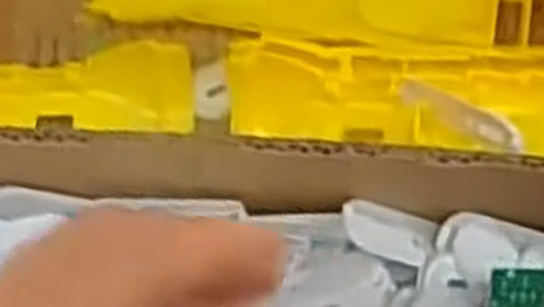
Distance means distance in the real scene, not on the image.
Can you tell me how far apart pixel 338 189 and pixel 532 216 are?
0.217 feet

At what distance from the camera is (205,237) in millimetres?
231

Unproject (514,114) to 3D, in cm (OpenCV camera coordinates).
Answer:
(8.1, -1.3, 36.7)

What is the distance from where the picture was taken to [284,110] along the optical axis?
1.302ft

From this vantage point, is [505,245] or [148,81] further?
[148,81]

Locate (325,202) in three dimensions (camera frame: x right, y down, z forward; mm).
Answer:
(17, 15, 342)

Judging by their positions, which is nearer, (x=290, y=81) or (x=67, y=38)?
(x=290, y=81)

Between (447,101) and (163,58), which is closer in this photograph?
(447,101)

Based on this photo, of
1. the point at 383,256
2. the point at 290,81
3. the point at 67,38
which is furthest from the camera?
the point at 67,38

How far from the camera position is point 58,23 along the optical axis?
1.413ft

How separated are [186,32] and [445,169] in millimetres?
146

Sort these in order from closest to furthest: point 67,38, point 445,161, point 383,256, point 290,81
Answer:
point 445,161
point 383,256
point 290,81
point 67,38

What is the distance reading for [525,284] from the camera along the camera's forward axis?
13.25 inches

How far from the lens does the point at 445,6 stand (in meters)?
0.417

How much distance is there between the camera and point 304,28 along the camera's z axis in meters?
0.423

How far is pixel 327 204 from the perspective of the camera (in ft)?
1.123

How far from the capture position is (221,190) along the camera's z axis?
1.095 feet

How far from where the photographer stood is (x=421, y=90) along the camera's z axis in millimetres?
371

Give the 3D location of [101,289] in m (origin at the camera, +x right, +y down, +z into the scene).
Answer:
(-0.033, 0.026, 0.213)

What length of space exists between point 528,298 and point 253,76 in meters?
0.124

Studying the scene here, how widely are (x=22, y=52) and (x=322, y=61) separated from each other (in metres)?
0.122

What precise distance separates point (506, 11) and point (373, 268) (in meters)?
0.132

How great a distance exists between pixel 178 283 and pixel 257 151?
10.0 cm
